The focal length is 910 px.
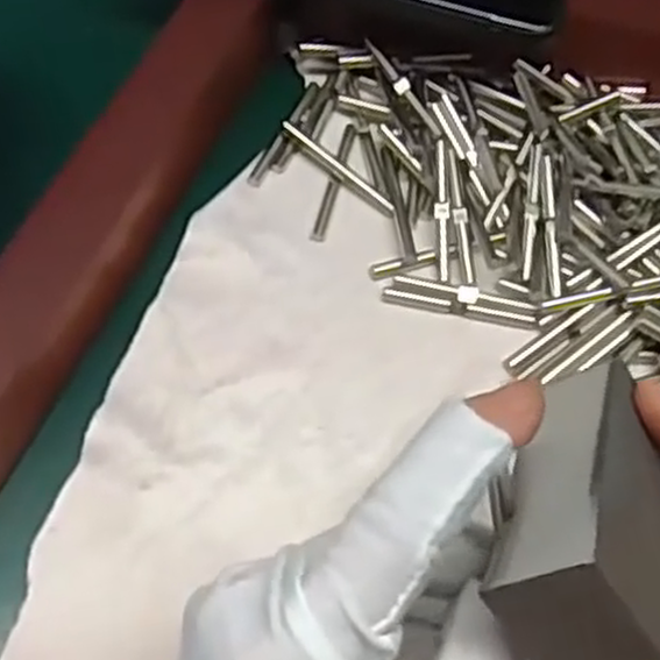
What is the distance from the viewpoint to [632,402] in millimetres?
211

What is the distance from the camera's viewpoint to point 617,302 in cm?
31.3

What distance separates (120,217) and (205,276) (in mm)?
36

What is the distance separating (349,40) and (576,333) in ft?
0.50

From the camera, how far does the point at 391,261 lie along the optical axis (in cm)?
32.6

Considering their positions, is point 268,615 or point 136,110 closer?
point 268,615

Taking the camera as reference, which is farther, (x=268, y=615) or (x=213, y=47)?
(x=213, y=47)

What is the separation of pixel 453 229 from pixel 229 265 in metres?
0.08

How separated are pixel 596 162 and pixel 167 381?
0.574 ft

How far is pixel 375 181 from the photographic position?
34.4 cm

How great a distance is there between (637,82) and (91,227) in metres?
0.22

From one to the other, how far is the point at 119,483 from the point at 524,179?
0.589 ft

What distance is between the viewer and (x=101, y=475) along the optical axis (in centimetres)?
28.0

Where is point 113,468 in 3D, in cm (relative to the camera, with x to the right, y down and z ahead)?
(-6.7, 4.3, 28.2)

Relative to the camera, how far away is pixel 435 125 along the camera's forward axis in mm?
339

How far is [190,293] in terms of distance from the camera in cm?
31.5

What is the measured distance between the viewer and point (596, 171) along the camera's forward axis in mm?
336

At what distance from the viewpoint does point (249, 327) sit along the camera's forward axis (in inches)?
12.29

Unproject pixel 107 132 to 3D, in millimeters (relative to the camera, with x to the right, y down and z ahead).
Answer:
(-74, -66, 299)

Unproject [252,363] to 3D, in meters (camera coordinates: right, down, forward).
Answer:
(-0.026, 0.011, 0.306)
